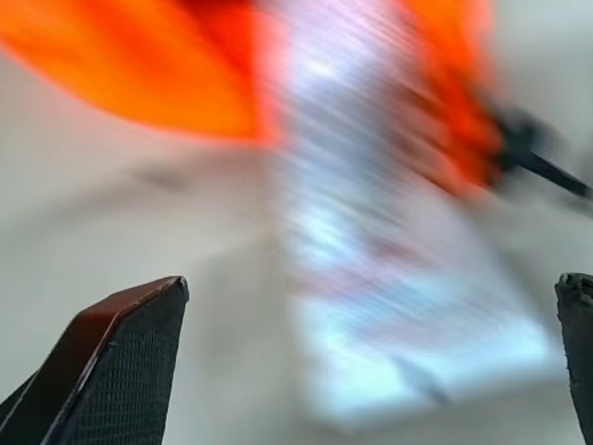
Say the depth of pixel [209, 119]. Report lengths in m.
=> I'd say 0.151 metres.
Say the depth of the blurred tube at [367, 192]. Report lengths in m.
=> Looks like 0.146 metres.
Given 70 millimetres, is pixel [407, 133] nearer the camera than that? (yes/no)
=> No.
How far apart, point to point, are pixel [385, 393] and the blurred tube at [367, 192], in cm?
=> It comes to 5.4 centimetres.
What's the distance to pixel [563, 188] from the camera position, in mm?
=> Roughly 148 millimetres.
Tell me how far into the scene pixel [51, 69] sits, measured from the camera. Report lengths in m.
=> Maybe 0.151 metres.
